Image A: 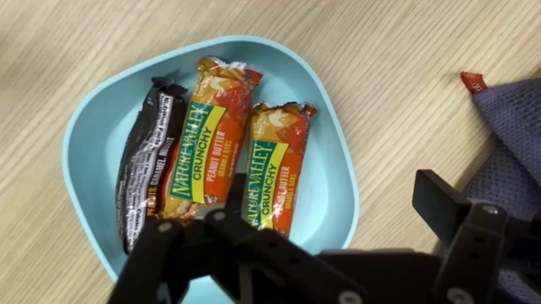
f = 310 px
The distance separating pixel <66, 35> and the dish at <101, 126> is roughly 3 inches.
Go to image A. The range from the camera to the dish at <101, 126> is 8 inches.
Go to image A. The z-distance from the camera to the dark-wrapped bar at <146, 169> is 8 inches.
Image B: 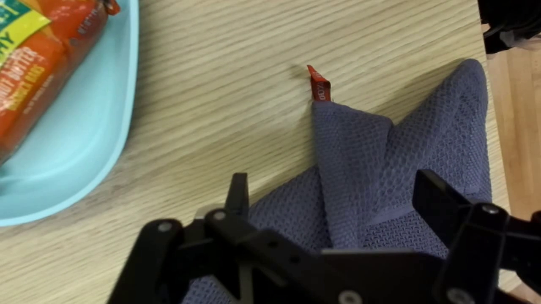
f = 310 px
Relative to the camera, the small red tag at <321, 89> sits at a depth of 9 inches.
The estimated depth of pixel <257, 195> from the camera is 9 inches.
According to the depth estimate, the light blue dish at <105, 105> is 7 inches from the camera.
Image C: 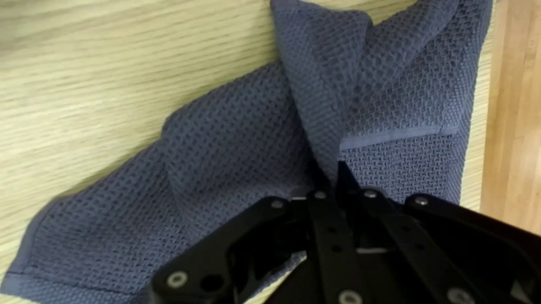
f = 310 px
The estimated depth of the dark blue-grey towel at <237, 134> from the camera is 7 inches.
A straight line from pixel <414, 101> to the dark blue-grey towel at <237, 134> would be 5 inches long.
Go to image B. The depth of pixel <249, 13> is 8 inches.
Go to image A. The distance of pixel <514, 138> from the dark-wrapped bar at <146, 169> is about 10 inches.
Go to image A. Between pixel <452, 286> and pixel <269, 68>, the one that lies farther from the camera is pixel <269, 68>.
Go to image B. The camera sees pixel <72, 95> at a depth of 7 inches.
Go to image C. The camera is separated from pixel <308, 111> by 6 inches.
